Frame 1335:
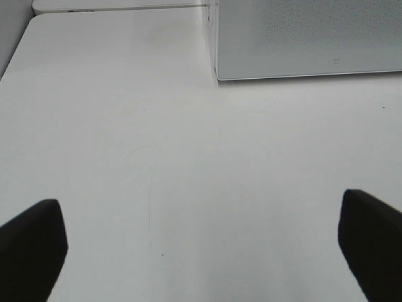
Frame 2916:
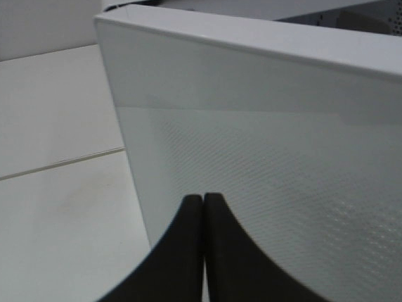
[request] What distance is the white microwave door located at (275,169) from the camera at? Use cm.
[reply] 17.0 centimetres
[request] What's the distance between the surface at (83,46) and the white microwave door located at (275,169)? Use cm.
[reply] 95.4 centimetres
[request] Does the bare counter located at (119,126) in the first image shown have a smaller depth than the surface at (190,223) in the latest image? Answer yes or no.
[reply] no
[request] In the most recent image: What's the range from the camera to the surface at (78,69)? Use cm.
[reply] 91.9 centimetres
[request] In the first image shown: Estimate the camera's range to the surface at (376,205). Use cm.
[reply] 10.5 centimetres
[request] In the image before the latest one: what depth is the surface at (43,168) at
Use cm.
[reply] 45.6 centimetres
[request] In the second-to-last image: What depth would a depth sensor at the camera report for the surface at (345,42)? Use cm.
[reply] 49.1 centimetres
